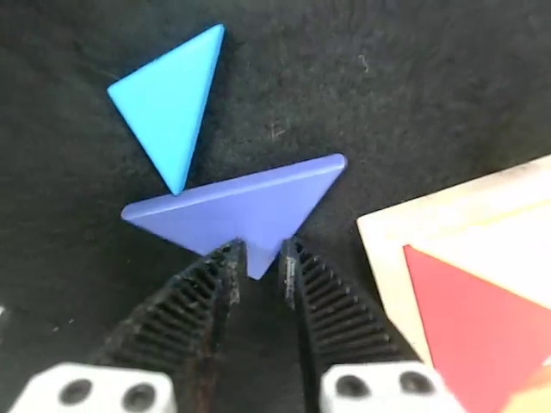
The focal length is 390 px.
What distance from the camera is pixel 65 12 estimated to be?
99 millimetres

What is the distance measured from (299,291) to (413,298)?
0.04m

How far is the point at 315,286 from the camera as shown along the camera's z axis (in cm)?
10.5

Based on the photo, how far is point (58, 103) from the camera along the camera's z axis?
0.11 meters

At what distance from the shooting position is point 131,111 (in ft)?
0.32

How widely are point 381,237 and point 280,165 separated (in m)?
0.04

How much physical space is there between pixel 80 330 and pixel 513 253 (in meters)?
0.15

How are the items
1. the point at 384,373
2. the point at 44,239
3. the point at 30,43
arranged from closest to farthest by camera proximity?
the point at 384,373 < the point at 30,43 < the point at 44,239

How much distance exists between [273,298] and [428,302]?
51mm

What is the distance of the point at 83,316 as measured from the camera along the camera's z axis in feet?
0.45

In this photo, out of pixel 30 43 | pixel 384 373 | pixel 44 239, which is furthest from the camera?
pixel 44 239

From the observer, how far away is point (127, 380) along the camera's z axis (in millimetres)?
73

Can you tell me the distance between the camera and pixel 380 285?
0.12m

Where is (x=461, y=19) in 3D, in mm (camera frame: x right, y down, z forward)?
(48, -46, 100)

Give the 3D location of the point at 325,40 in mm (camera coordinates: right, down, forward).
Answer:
(14, -42, 101)

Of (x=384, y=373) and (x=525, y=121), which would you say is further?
(x=525, y=121)

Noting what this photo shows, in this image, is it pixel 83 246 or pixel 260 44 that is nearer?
pixel 260 44

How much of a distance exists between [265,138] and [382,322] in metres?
0.06

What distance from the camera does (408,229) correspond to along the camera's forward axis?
0.12 meters

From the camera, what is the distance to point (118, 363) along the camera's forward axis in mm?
79

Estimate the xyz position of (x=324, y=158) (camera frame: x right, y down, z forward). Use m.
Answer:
(0.015, -0.012, 0.113)
